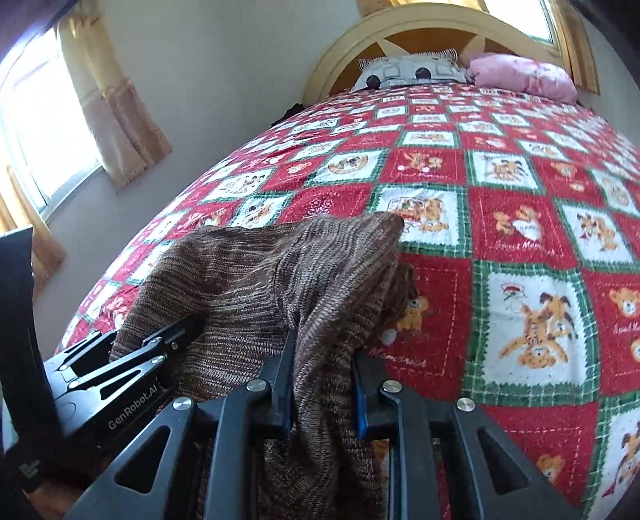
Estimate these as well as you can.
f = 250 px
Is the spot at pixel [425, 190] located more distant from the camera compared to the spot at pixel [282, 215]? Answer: no
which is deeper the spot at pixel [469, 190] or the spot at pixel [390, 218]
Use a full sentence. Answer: In this photo, of the spot at pixel [469, 190] and the spot at pixel [390, 218], the more distant one is the spot at pixel [469, 190].
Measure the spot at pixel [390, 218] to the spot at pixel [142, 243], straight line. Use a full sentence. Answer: The vector from the spot at pixel [390, 218] to the spot at pixel [142, 243] has a length of 47.7cm.
